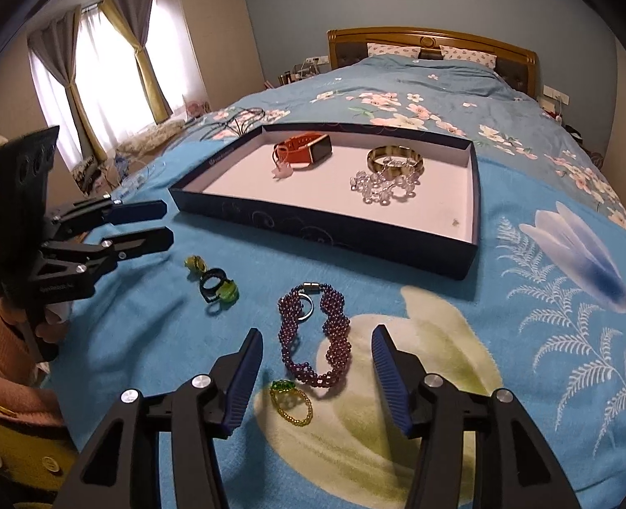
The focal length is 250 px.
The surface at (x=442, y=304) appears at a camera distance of 13.5 cm.
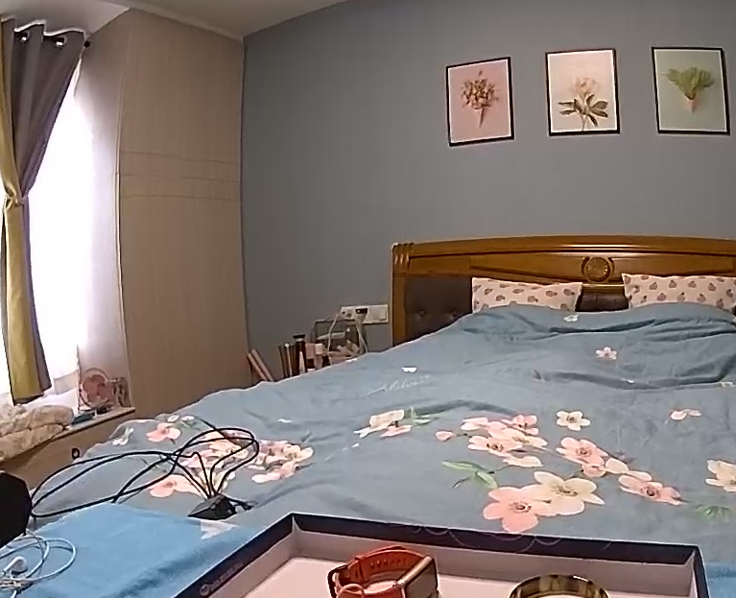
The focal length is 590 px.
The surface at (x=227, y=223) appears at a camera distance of 310.7 cm.
